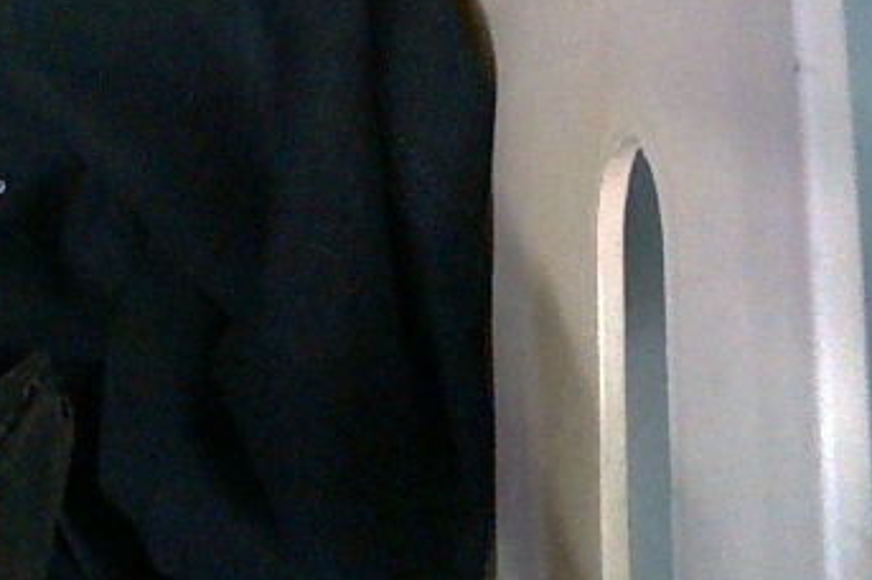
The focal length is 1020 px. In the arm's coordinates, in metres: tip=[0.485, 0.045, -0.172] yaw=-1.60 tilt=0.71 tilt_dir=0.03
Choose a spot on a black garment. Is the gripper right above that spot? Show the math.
Black garment: pixel (158, 138)
Spot straight below the gripper: (441, 356)
Gap right in the image ~ -0.057 m
Gap up in the image ~ 0.043 m
Image right, in the arm's axes = (cos(yaw), sin(yaw)) = (cos(-1.60), sin(-1.60)) = (-0.029, -1.000)
Image up, in the arm's axes = (-sin(yaw), cos(yaw)) = (1.000, -0.029)
Move = gap right * image right + gap up * image up = -0.057 * (-0.029, -1.000) + 0.043 * (1.000, -0.029) = (0.045, 0.056) m
Goal = tip + move = (0.485, 0.045) + (0.045, 0.056) = (0.530, 0.101) m
Distance to move = sqrt(0.045**2 + 0.056**2) = 0.072 m
Lined up (within 0.02 m)? 0.072 >= 0.02, so no
